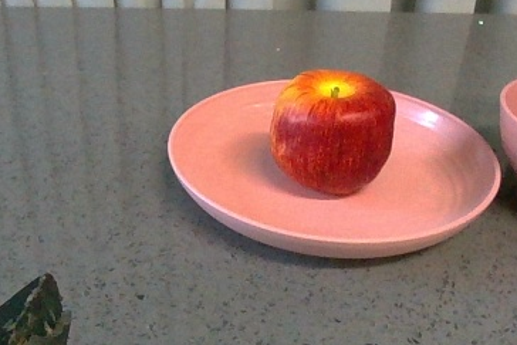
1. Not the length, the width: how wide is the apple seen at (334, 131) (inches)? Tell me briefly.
To fit around the apple seen at (334, 131), the fingers should spread 2.6in.
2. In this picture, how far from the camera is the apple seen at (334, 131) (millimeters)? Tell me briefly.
The apple seen at (334, 131) lies at roughly 297mm from the camera.
